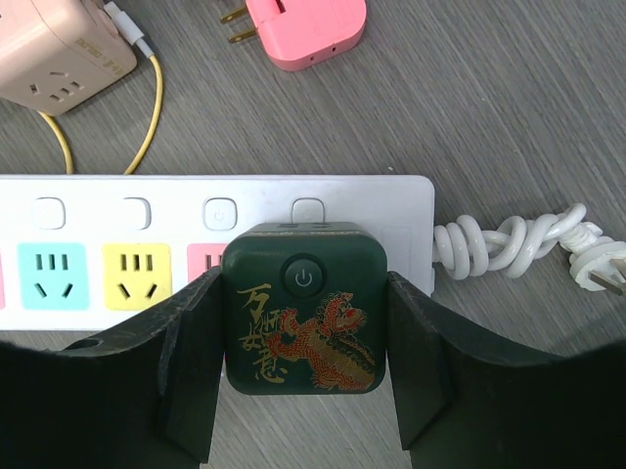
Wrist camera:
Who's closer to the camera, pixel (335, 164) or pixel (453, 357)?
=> pixel (453, 357)
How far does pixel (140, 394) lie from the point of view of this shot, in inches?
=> 2.8
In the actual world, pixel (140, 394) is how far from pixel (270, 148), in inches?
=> 6.4
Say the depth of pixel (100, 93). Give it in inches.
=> 8.4
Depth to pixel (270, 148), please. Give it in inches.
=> 8.5
